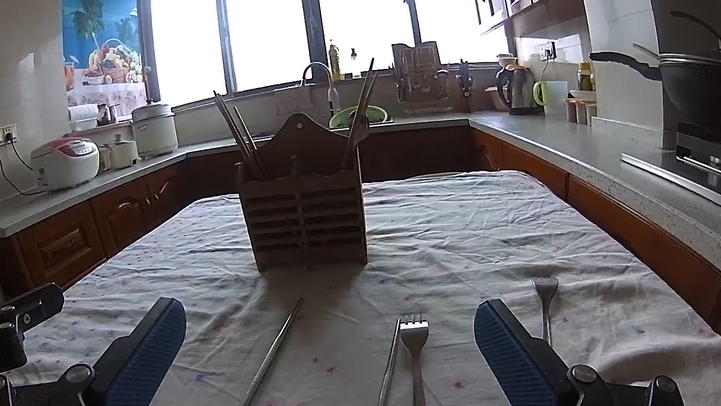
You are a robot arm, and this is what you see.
Operator: If the image were cropped to keep only x < width / 2, would the rice cooker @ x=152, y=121 be cut out?
a: no b: yes
Robot: a
Operator: After mirroring the image left-to-right, is the rice cooker on the right or left side?
a: left b: right
Robot: b
